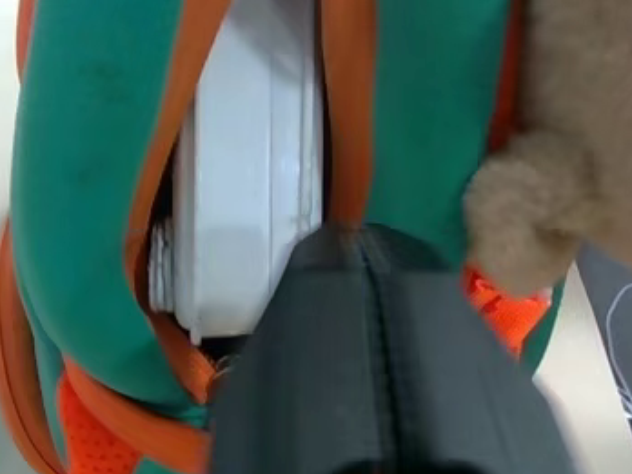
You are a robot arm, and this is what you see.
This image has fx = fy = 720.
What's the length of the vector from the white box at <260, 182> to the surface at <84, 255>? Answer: 0.026 meters.
